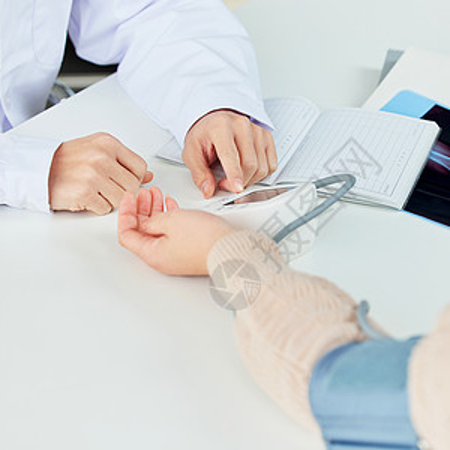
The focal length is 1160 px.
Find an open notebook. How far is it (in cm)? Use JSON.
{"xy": [348, 149], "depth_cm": 109.2}
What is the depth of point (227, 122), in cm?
111.9
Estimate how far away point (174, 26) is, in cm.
124.2
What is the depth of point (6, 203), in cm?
104.5
